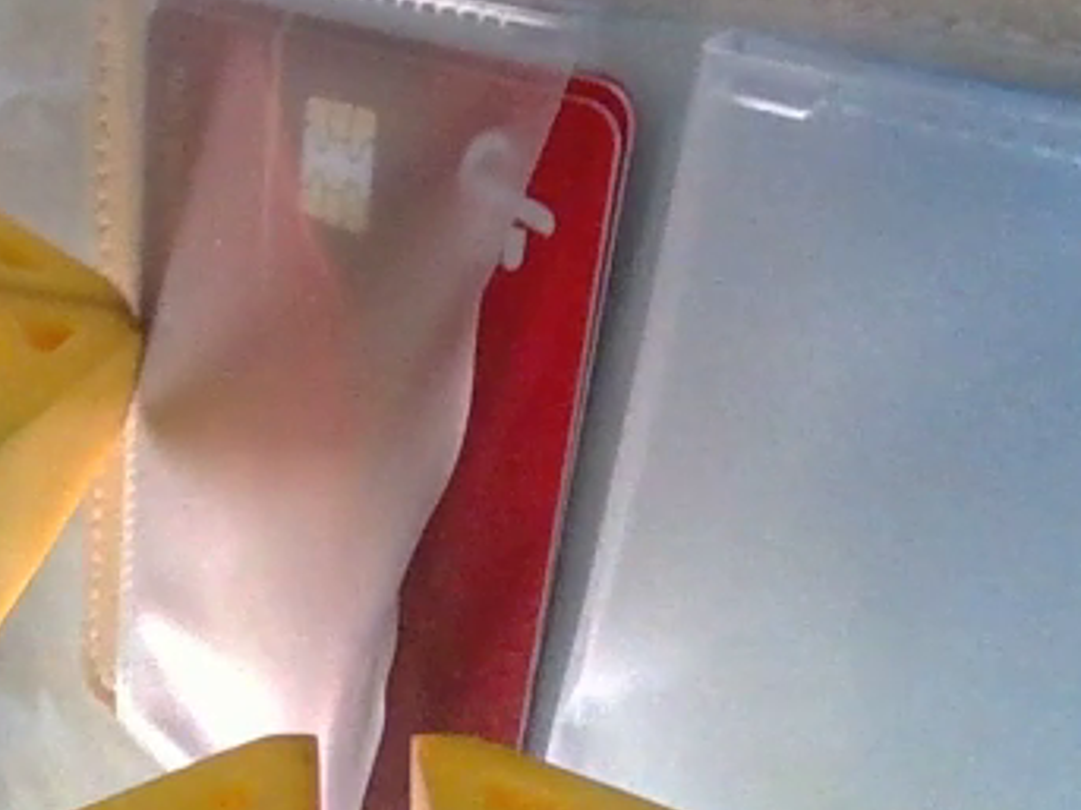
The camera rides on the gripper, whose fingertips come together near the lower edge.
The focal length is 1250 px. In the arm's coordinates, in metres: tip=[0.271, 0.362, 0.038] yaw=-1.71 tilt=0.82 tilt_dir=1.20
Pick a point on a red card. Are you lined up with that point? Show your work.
Red card: at (474, 590)
Where the gripper would land, going straight down: (574, 667)
Gap right in the picture ≈ -0.009 m
Gap up in the picture ≈ 0.006 m
Picture right, in the arm's axes = (cos(yaw), sin(yaw)) = (cos(-1.71), sin(-1.71)) = (-0.139, -0.990)
Picture up, in the arm's axes = (-sin(yaw), cos(yaw)) = (0.990, -0.139)
Move = gap right × picture right + gap up × picture up = -0.009 × (-0.139, -0.990) + 0.006 × (0.990, -0.139) = (0.007, 0.008) m
Target = tip + move = (0.271, 0.362) + (0.007, 0.008) = (0.278, 0.370) m
Distance to move = √(0.007² + 0.008²) = 0.011 m
Lined up (within 0.02 m)? 0.011 < 0.02, so yes
